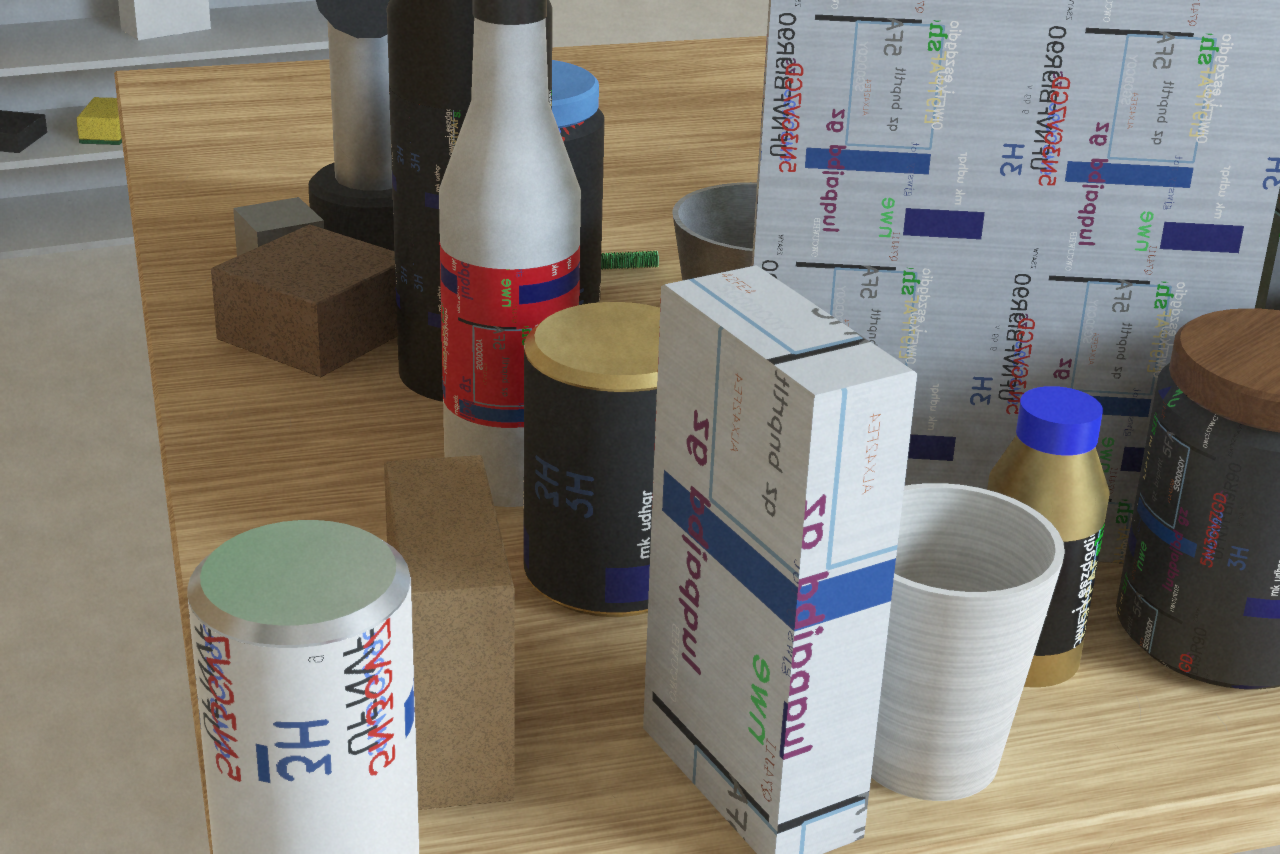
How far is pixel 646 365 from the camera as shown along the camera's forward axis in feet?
2.356

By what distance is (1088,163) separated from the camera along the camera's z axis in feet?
2.380

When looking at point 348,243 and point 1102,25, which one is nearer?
point 1102,25

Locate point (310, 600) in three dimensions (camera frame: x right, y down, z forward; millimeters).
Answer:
(-96, 51, 550)

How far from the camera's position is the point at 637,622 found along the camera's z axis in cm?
76.0

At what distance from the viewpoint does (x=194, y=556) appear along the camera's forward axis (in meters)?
0.792

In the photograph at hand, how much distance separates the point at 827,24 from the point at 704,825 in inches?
11.73

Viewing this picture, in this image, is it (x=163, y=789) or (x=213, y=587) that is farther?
(x=163, y=789)

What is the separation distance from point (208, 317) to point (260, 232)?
0.175 feet

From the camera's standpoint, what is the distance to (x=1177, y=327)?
0.756 m

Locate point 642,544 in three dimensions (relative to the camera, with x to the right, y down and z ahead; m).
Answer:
(0.001, 0.046, 0.744)

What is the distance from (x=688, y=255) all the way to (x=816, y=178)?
0.199m

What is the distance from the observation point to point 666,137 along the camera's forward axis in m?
1.263

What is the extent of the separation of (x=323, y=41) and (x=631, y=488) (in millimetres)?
2066

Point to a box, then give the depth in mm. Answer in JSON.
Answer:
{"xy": [456, 628], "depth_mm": 621}

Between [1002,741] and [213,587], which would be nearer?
[213,587]

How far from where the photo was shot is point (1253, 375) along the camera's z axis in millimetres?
686

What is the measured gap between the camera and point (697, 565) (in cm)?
63.2
